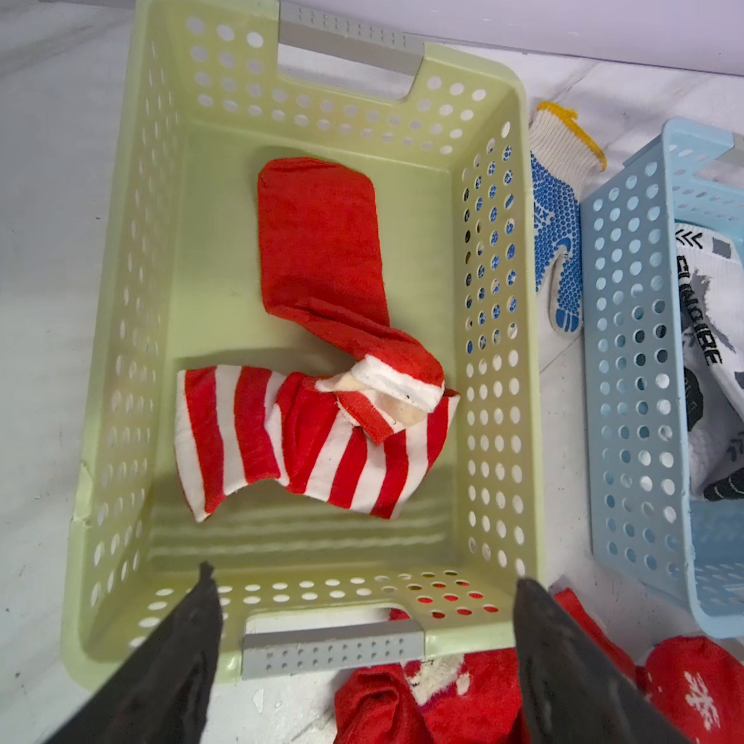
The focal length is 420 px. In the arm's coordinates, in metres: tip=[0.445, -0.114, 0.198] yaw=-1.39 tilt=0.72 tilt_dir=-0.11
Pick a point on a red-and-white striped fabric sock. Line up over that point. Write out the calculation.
Red-and-white striped fabric sock: at (261, 427)
Going straight down, the gripper lands at: (304, 514)
Offset right in the picture: about -0.027 m
Offset up in the picture: about 0.047 m
Picture right, in the arm's axes = (cos(yaw), sin(yaw)) = (cos(-1.39), sin(-1.39)) = (0.180, -0.984)
Picture up, in the arm's axes = (-sin(yaw), cos(yaw)) = (0.984, 0.180)
Move = offset right * picture right + offset up * picture up = -0.027 * (0.180, -0.984) + 0.047 * (0.984, 0.180) = (0.041, 0.035) m
Goal = tip + move = (0.445, -0.114) + (0.041, 0.035) = (0.486, -0.079) m
Distance to move = sqrt(0.041^2 + 0.035^2) = 0.054 m
Lined up before the move (within 0.02 m)? 0.054 >= 0.02, so no
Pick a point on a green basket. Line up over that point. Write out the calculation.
Green basket: at (216, 115)
Going straight down, the gripper lands at: (304, 514)
Offset right in the picture: about -0.066 m
Offset up in the picture: about 0.234 m
Picture right, in the arm's axes = (cos(yaw), sin(yaw)) = (cos(-1.39), sin(-1.39)) = (0.180, -0.984)
Picture up, in the arm's axes = (-sin(yaw), cos(yaw)) = (0.984, 0.180)
Move = offset right * picture right + offset up * picture up = -0.066 * (0.180, -0.984) + 0.234 * (0.984, 0.180) = (0.218, 0.107) m
Goal = tip + move = (0.445, -0.114) + (0.218, 0.107) = (0.663, -0.007) m
Distance to move = sqrt(0.218^2 + 0.107^2) = 0.243 m
Lined up before the move (within 0.02 m)? 0.243 >= 0.02, so no
